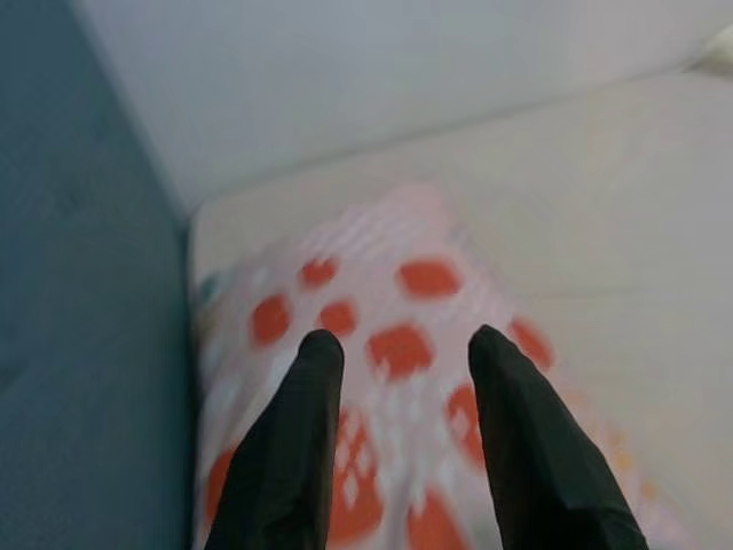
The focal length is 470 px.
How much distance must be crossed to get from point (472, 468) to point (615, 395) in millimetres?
248

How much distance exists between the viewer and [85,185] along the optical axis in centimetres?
46.3

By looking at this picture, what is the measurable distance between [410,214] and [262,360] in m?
0.243

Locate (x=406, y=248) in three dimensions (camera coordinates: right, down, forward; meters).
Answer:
(0.039, -0.026, 0.492)

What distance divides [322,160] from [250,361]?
0.562 m

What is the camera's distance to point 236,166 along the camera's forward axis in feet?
2.806

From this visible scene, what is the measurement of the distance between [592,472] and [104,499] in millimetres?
340

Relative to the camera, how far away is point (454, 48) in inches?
34.12

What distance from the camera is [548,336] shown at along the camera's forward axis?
1.771ft

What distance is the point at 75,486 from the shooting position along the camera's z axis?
0.925 feet

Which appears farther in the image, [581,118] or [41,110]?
[581,118]

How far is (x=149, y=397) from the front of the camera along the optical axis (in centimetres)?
43.6

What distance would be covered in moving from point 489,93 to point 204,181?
584mm

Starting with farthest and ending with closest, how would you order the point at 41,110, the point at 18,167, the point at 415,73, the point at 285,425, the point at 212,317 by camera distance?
1. the point at 415,73
2. the point at 212,317
3. the point at 41,110
4. the point at 18,167
5. the point at 285,425

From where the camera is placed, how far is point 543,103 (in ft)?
3.194

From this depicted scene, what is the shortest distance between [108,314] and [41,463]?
172 mm

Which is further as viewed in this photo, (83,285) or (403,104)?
(403,104)

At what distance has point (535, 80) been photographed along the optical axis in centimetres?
95.4

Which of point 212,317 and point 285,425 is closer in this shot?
point 285,425

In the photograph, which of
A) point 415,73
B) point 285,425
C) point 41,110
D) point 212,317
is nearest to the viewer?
point 285,425

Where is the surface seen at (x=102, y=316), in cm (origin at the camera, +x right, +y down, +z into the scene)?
(-22.9, 3.8, 39.9)

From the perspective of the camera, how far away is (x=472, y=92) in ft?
3.028

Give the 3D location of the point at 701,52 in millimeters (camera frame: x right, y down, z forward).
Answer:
(747, -495, 1036)
